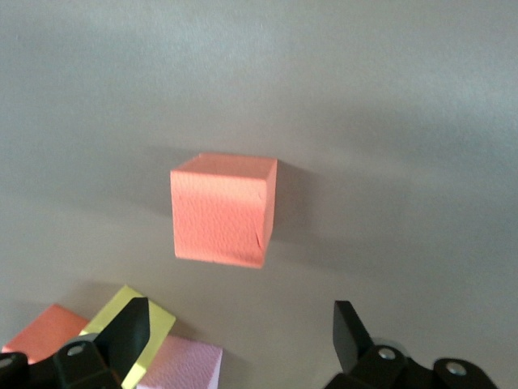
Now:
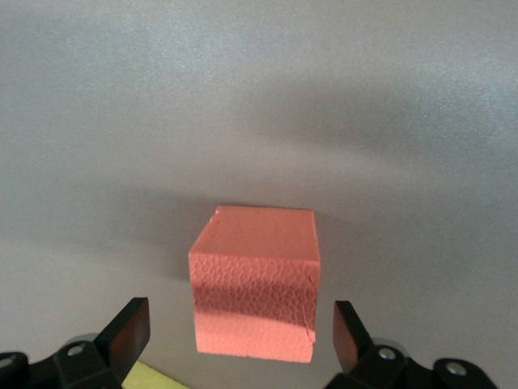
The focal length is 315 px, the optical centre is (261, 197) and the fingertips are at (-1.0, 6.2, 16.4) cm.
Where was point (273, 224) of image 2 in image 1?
[240, 162]
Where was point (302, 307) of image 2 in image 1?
[254, 219]
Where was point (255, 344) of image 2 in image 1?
[218, 250]
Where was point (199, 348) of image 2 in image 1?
[176, 253]
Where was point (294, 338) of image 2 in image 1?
[247, 245]
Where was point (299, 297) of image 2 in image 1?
[252, 210]
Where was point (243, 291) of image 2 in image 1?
[210, 204]
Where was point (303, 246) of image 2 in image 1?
[259, 174]
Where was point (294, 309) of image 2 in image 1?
[247, 220]
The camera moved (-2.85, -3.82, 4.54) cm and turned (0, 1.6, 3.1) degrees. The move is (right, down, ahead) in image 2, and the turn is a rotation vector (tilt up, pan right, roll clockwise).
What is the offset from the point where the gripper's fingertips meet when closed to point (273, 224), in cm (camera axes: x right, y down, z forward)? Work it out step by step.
In image 1: (240, 162)
Lens distortion: small
Corrected for the turn = (240, 162) rotated by (0, -1.6, -3.1) degrees = (229, 163)
Parallax in y = 163 - 224 = -61 px
Pixels from centre = 163 - 197 = -34 px
Depth = (focal length · move down - pixels from centre · move ahead) / parallax = (315 · (-3.82) - (-34) · 4.54) / (-61) = (-1203.3 - (-154.36)) / (-61) = -1048.94 / (-61) = 17.2 cm
Right of the camera = (x - centre x) · depth / focal length = (273 - 261) · 17.2 / 315 = 0.7 cm
Down from the camera = (y - centre y) · depth / focal length = (224 - 197) · 17.2 / 315 = 1.5 cm
From the fingertips = (right, down, depth) - fingertips = (0.7, 1.5, 17.2) - (-1.0, 6.2, 16.4) = (1.7, -4.7, 0.8) cm
Between the fingers? no
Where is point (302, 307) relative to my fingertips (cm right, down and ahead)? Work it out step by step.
In image 1: (254, 219)
Lens distortion: small
Corrected for the turn = (254, 219) rotated by (0, -1.6, -3.1) degrees = (246, 220)
Parallax in y = 220 - 307 = -87 px
Pixels from centre = 220 - 197 = 23 px
Depth = (focal length · move down - pixels from centre · move ahead) / parallax = (315 · (-3.82) - 23 · 4.54) / (-87) = (-1203.3 - 104.42) / (-87) = -1307.72 / (-87) = 15.0 cm
Right of the camera = (x - centre x) · depth / focal length = (302 - 261) · 15.0 / 315 = 2.0 cm
Down from the camera = (y - centre y) · depth / focal length = (307 - 197) · 15.0 / 315 = 5.2 cm
From the fingertips = (right, down, depth) - fingertips = (2.0, 5.2, 15.0) - (-1.0, 6.2, 16.4) = (3.0, -1.0, -1.4) cm
Between the fingers? maybe
